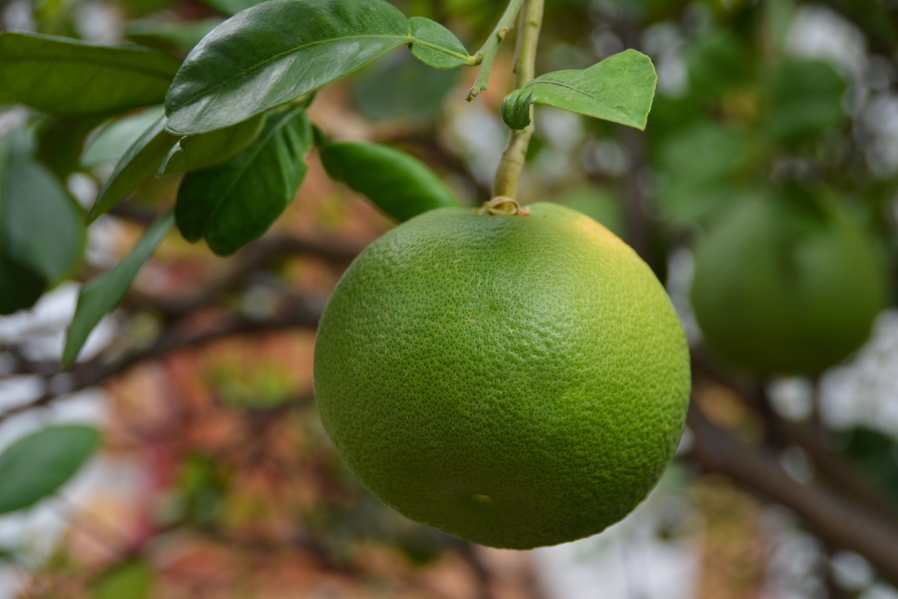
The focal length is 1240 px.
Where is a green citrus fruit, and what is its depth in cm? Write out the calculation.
Position in the image: (502, 374)
Edge pixels: (320, 332), (685, 414)
Size in the image = √((685 - 320)² + (414 - 332)²) = 374 px
Physical size ≈ 13.3 cm
Distance from the camera = focal length × physical size / size in the image = 1240 × 13.3 / 374 = 44.1 cm
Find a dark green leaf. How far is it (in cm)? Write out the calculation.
Position in the image: (109, 289)
Edge pixels: (63, 366), (169, 212)
Size in the image = √((169 - 63)² + (366 - 212)²) = 187 px
Physical size ≈ 7.4 cm
Distance from the camera = focal length × physical size / size in the image = 1240 × 7.4 / 187 = 49.1 cm
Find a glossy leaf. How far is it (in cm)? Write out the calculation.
Position in the image: (590, 91)
Edge pixels: (502, 104), (656, 81)
Size in the image = √((656 - 502)² + (104 - 81)²) = 156 px
Physical size ≈ 4.8 cm
Distance from the camera = focal length × physical size / size in the image = 1240 × 4.8 / 156 = 38.2 cm
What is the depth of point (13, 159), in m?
0.563
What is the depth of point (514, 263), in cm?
44.1
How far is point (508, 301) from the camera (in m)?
0.434
